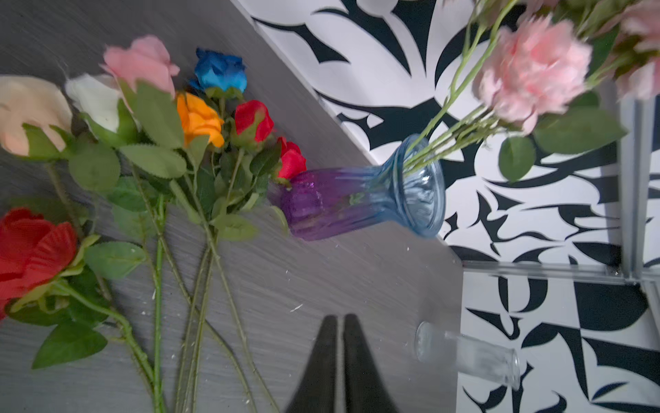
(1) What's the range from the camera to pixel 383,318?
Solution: 51 centimeters
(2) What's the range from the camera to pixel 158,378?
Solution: 23 centimeters
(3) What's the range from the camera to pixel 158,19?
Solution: 28 centimeters
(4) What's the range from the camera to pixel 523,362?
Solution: 70 centimeters
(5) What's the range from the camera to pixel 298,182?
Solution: 34 centimeters
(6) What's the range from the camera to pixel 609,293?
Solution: 66 centimeters
